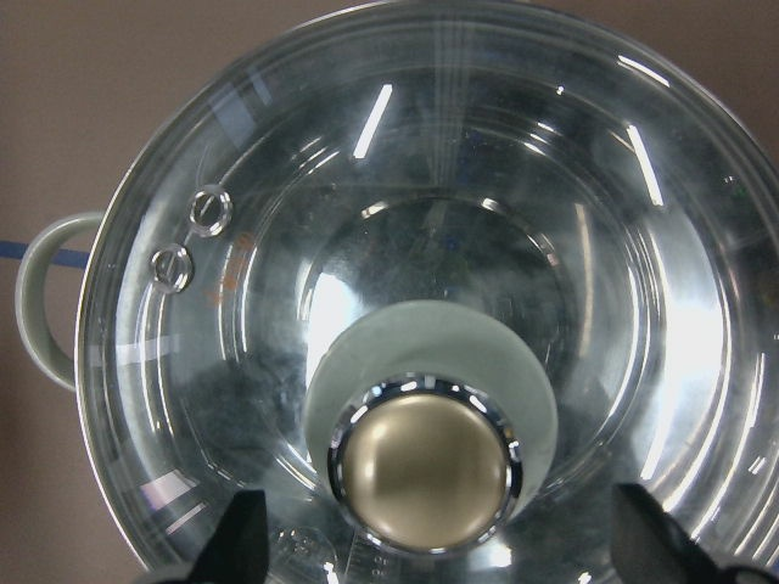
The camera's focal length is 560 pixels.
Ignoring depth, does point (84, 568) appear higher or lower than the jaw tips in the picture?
lower
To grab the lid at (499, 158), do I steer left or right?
right
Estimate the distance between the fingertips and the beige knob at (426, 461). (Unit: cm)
4.4
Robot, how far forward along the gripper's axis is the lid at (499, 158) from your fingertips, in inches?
3.5
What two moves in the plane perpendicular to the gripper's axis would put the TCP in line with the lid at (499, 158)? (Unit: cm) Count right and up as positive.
[3.3, 10.8]
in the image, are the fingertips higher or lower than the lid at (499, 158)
lower
